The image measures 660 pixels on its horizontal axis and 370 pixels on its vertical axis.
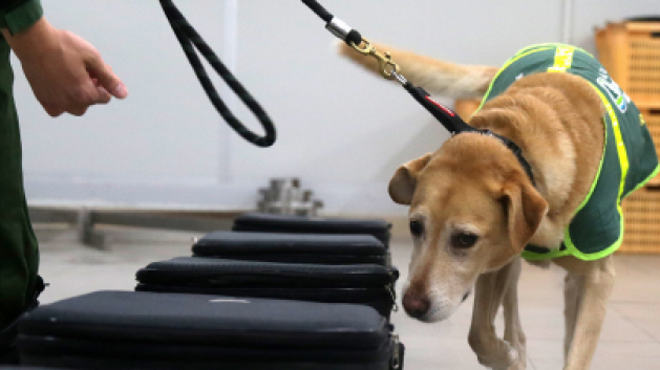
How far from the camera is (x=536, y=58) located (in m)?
2.52

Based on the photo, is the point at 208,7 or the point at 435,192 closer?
the point at 435,192

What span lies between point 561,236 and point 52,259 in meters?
2.94

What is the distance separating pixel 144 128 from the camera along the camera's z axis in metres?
6.06

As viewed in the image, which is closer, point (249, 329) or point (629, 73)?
point (249, 329)

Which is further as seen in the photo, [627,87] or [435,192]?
[627,87]

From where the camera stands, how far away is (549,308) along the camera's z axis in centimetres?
359

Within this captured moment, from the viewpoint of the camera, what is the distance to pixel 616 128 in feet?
7.31

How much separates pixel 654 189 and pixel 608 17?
1.19 metres

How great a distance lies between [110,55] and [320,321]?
16.7 ft

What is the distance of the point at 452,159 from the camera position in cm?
201

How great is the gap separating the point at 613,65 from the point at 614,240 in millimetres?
3781

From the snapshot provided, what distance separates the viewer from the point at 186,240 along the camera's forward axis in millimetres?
5379

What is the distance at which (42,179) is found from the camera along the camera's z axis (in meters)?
6.01

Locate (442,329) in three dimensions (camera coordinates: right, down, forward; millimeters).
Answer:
(355, 464, 3110)

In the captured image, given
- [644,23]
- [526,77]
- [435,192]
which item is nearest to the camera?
[435,192]

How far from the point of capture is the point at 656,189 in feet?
18.8

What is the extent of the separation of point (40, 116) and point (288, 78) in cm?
163

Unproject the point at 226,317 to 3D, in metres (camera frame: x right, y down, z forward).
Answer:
(-0.13, 0.16, 1.15)

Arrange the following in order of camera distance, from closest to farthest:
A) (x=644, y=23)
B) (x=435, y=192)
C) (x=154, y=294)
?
(x=154, y=294)
(x=435, y=192)
(x=644, y=23)

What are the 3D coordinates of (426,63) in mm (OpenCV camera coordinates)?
(266, -340, 2671)

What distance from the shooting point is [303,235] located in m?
2.42

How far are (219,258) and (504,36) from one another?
4580 mm
